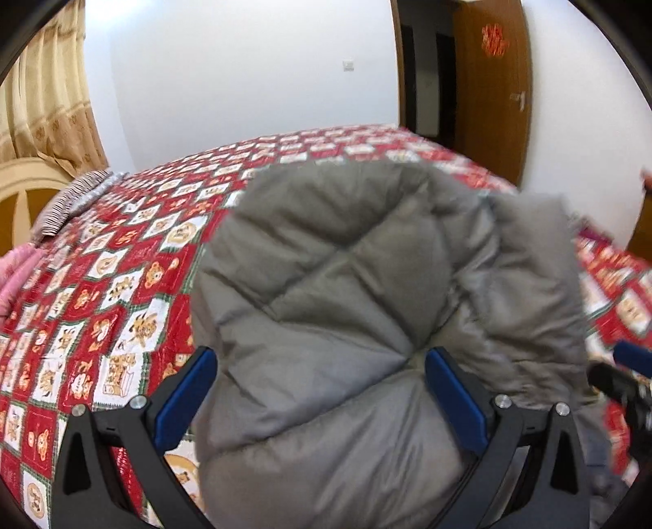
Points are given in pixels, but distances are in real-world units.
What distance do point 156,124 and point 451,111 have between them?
374.9 centimetres

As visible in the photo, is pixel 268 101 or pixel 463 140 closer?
pixel 268 101

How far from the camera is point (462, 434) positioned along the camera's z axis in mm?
61

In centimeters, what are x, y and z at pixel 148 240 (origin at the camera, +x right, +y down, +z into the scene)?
(-32.1, -6.8, 38.7)

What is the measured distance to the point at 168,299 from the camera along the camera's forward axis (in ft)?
0.833

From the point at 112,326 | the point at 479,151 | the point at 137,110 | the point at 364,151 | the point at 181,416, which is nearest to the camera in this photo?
the point at 181,416

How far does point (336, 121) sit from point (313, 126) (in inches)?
7.80

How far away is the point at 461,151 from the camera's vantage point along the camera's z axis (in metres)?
2.107

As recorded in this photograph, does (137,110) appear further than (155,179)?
Yes

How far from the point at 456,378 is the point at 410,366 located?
31 millimetres

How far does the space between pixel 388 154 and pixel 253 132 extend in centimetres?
160.1

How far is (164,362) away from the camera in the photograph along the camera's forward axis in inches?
7.47

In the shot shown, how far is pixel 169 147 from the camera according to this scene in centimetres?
165.8

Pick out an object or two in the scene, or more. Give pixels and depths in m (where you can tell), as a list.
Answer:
- bed (122,252): 0.371 m
- grey puffer coat (326,326)

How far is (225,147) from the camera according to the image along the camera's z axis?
38.71 inches

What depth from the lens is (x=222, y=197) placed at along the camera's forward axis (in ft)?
1.462

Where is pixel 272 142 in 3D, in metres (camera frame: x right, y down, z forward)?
(-0.191, -0.547, 0.899)

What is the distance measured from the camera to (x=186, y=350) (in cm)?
20.0
